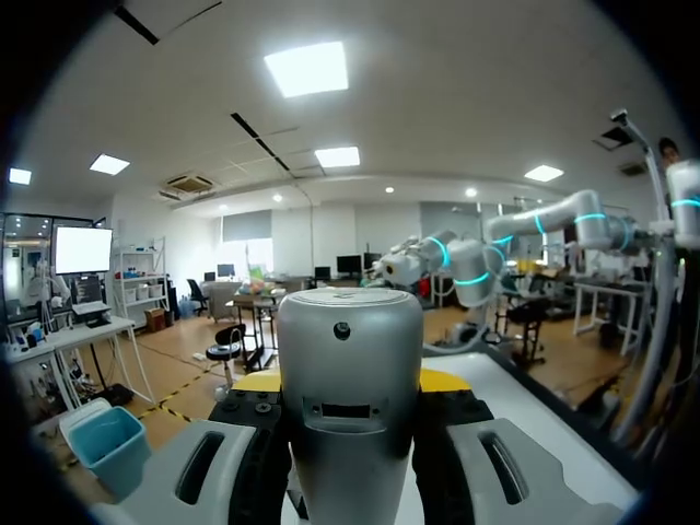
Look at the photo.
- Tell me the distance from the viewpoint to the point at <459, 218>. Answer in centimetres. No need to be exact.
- Approx. 489 centimetres.
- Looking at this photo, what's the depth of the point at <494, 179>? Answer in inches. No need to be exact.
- Approx. 144 inches.
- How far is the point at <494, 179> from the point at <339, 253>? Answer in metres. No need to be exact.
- Approx. 3.57 metres.
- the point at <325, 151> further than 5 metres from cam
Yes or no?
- No.
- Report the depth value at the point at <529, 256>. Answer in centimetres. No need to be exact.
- Approx. 384 centimetres.
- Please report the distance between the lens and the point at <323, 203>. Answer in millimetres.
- Approx. 4862 millimetres.
